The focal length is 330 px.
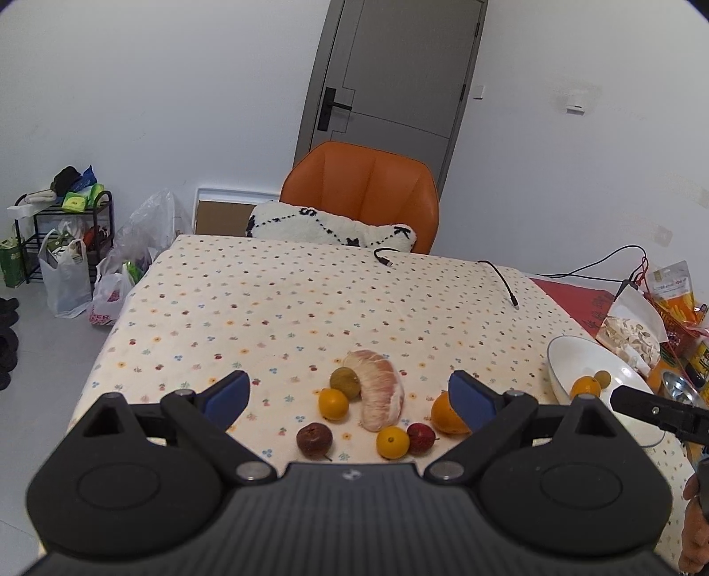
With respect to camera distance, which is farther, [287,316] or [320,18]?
[320,18]

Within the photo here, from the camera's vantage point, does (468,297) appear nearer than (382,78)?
Yes

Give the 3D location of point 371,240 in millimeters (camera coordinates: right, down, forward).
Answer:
(54, -156, 917)

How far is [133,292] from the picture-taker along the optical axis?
12.96 inches

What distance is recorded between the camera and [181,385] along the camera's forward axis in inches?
9.60

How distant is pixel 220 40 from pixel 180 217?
938mm

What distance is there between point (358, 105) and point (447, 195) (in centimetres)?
72.9

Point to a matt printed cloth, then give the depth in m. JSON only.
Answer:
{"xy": [266, 301], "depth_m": 0.382}

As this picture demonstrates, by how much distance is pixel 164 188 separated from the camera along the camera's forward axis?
1483mm

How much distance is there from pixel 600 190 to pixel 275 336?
117.5cm

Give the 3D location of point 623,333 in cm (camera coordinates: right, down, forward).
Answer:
(49.0, 6.7, 44.3)

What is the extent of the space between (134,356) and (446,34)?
2.04m

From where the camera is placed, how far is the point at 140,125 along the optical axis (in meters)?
1.27

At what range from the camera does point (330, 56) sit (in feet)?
4.42

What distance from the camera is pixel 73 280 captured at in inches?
44.85

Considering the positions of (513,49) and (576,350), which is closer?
(576,350)

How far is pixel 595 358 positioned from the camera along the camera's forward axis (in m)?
0.38

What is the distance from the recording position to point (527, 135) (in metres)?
1.20
